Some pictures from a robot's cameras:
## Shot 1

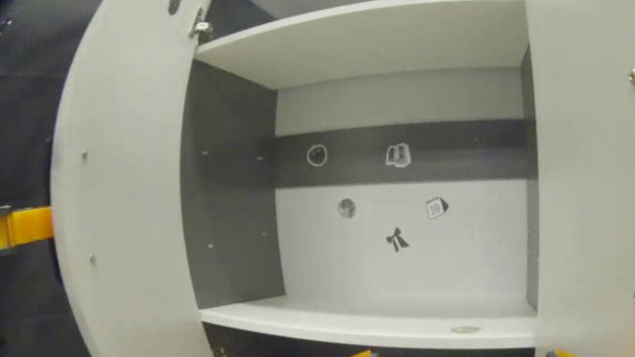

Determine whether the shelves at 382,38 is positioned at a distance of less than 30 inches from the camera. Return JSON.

{"answer": true}

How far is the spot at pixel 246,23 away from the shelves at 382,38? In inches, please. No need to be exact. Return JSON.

{"answer_in": 10}

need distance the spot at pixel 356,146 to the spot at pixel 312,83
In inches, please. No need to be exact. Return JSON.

{"answer_in": 6}

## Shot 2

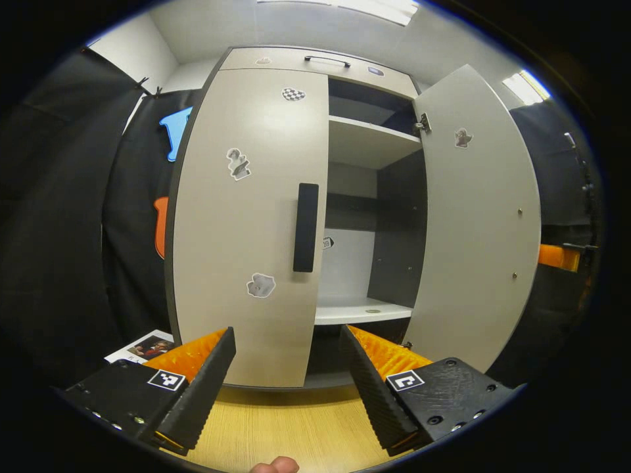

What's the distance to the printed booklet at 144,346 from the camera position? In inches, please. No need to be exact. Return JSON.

{"answer_in": 14}

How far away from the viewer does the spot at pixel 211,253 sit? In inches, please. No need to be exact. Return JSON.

{"answer_in": 11}

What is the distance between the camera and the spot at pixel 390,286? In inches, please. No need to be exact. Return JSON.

{"answer_in": 20}

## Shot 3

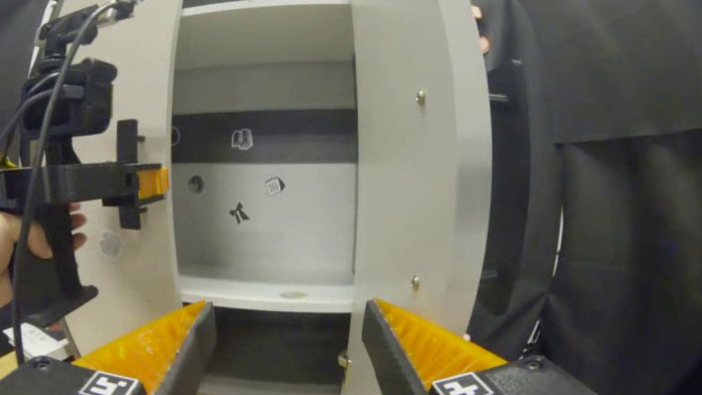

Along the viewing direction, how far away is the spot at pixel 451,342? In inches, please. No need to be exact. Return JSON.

{"answer_in": 4}

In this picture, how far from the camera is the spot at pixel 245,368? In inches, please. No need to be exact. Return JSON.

{"answer_in": 18}

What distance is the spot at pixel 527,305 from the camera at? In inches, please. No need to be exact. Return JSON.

{"answer_in": 34}

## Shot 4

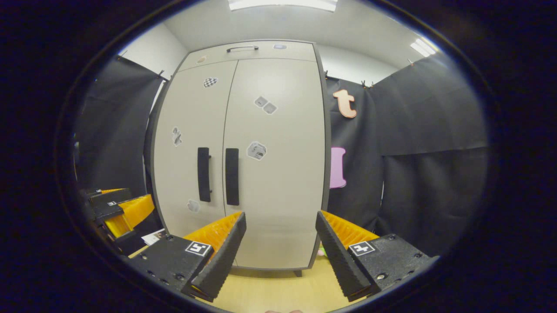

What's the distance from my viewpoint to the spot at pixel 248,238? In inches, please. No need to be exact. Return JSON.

{"answer_in": 13}

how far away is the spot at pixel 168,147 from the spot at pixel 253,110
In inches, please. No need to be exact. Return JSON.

{"answer_in": 11}

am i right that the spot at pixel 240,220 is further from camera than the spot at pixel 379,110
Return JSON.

{"answer": false}

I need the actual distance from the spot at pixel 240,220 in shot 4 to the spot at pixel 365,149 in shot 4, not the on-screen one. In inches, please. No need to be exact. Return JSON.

{"answer_in": 41}

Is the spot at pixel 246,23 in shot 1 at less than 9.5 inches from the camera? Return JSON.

{"answer": false}

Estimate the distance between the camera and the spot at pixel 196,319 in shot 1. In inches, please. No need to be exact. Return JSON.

{"answer_in": 17}

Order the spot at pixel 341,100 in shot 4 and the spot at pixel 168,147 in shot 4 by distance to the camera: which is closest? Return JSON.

{"answer": "spot at pixel 168,147 in shot 4"}

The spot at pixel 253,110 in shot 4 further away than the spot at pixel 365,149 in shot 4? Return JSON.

{"answer": false}

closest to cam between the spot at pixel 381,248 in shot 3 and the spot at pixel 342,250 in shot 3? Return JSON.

{"answer": "spot at pixel 381,248 in shot 3"}

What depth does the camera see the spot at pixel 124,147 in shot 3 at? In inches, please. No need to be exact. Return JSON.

{"answer_in": 10}

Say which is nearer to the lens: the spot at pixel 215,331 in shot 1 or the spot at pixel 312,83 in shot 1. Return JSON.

{"answer": "spot at pixel 215,331 in shot 1"}

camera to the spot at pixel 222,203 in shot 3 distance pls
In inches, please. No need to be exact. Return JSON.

{"answer_in": 21}

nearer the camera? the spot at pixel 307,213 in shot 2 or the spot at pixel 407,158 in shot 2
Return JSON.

{"answer": "spot at pixel 307,213 in shot 2"}

